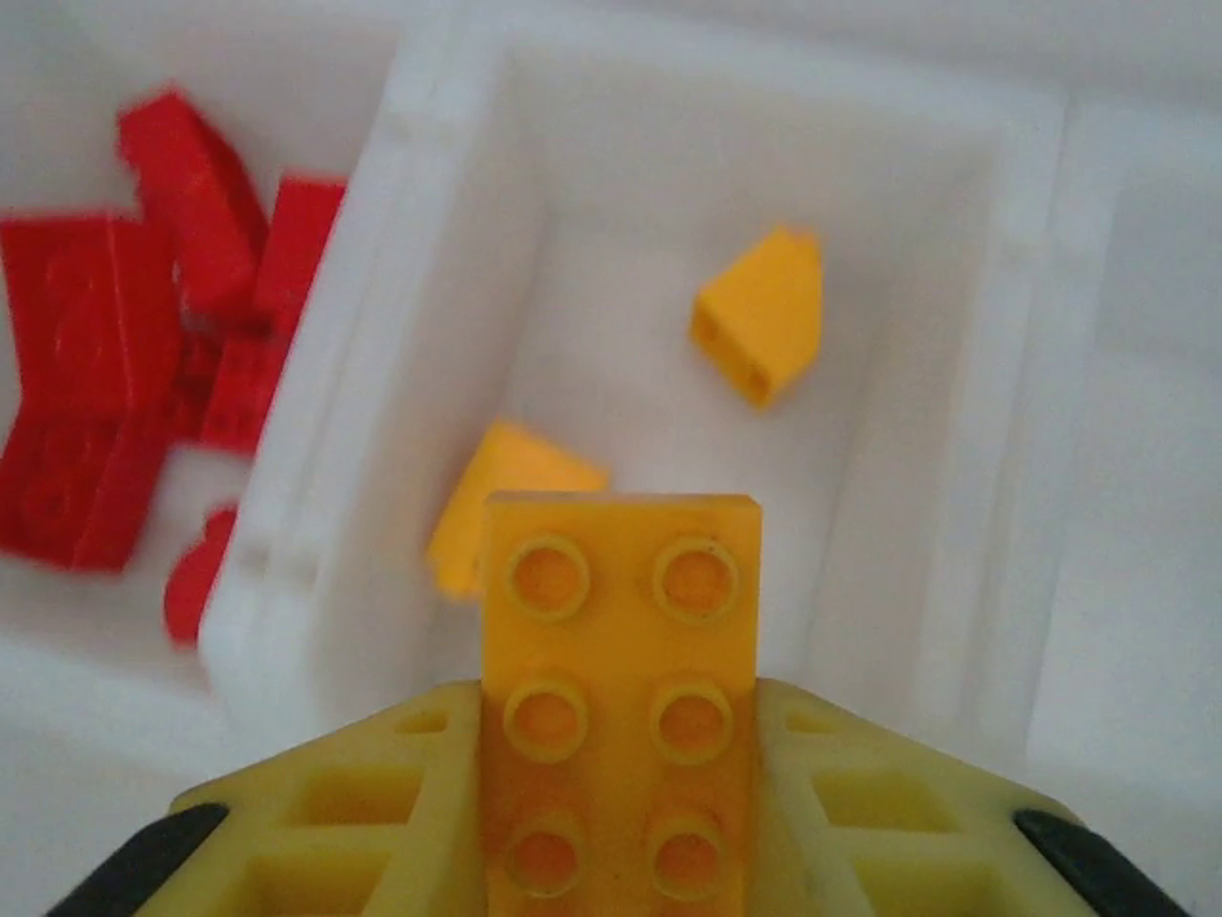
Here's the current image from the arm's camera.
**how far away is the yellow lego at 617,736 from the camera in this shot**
Approximately 8.3 cm.

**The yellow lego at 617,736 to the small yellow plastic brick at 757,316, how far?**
Approximately 12.6 cm.

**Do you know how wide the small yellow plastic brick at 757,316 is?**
Approximately 3.7 cm.

